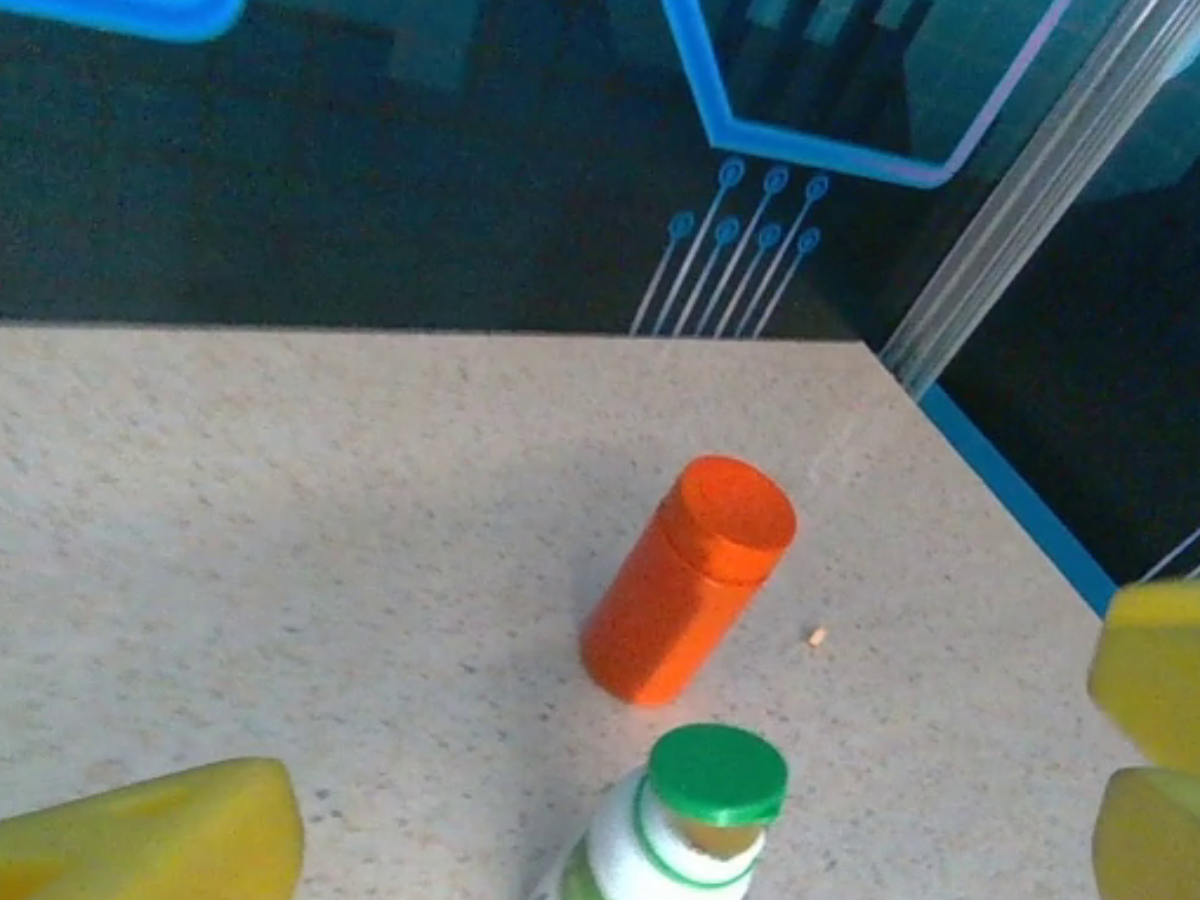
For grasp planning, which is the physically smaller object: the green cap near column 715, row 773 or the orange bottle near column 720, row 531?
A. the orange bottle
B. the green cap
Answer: B
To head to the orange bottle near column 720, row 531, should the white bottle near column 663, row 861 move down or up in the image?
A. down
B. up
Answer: B
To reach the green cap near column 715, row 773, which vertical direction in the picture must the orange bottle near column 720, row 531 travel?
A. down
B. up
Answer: A
